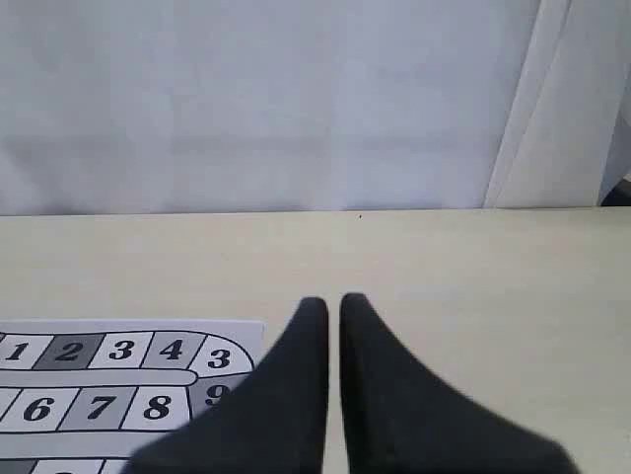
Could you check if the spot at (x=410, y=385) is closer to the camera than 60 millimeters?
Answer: No.
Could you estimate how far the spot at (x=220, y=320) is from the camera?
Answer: 494 millimeters.
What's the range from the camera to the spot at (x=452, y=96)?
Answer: 693 millimeters.
